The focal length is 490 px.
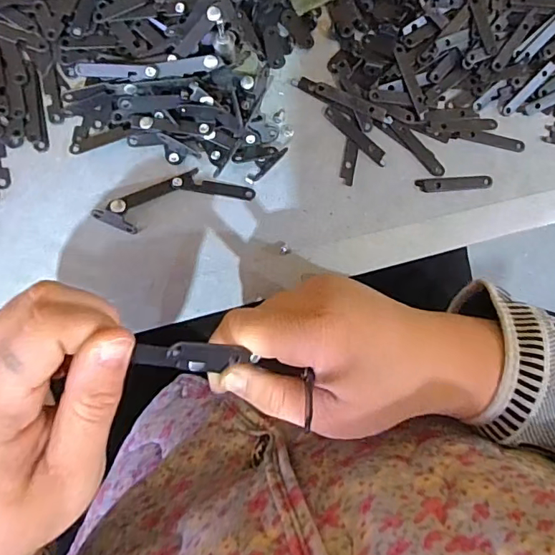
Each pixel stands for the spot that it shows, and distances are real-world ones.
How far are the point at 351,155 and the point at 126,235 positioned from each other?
151 mm

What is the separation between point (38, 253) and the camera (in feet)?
1.036

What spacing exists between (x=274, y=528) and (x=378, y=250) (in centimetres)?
16.0

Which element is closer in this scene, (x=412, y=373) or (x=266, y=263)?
(x=412, y=373)

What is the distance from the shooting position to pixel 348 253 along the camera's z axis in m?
0.321

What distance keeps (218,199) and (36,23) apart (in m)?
0.158

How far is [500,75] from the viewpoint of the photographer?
0.305 m

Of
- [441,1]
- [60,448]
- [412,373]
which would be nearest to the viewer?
[60,448]

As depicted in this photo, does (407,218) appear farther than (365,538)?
Yes

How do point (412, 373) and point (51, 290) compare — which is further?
point (412, 373)

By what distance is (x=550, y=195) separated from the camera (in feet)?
1.060

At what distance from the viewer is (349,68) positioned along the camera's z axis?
0.303 metres

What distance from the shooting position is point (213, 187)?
31.4 cm

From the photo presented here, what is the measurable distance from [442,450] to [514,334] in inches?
2.90

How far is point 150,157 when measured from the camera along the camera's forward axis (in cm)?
30.9

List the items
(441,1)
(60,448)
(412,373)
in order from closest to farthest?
1. (60,448)
2. (412,373)
3. (441,1)

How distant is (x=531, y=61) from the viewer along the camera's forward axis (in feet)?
1.000

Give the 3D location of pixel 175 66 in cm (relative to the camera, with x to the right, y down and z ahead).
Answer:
(-6.1, -12.9, 28.2)

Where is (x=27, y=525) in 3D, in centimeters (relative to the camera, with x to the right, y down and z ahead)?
(-9.0, 8.6, 21.8)

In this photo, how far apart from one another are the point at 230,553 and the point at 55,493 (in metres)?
0.080

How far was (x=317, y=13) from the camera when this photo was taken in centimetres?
30.3

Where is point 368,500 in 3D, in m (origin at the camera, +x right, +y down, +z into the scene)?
(0.043, 0.095, 0.244)

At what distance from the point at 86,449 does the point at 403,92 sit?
0.853ft
